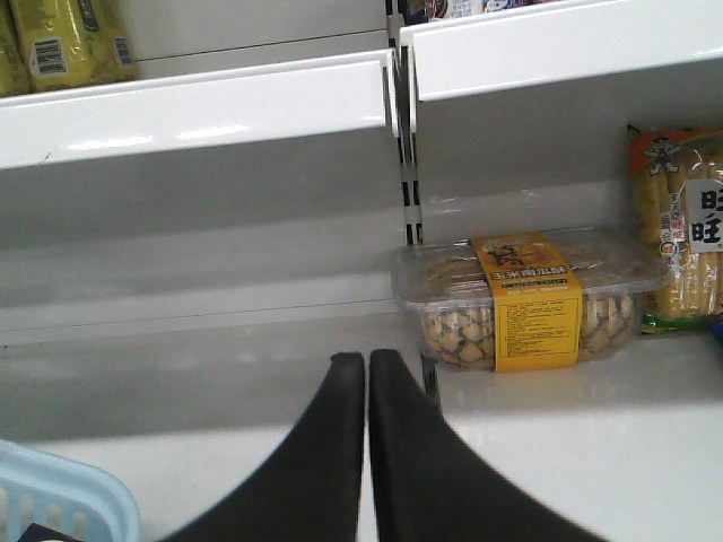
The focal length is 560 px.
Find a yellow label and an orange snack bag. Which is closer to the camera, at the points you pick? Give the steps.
Yellow label: at (525, 298), depth ≈ 46.7 cm
Orange snack bag: at (678, 242), depth ≈ 52.9 cm
Compare the depths: 46.7 < 52.9
Closer to the camera: yellow label
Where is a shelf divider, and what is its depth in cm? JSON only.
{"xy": [407, 169], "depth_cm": 59.9}
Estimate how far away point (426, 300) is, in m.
0.484
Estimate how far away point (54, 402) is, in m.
0.580
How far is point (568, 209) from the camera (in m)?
0.602
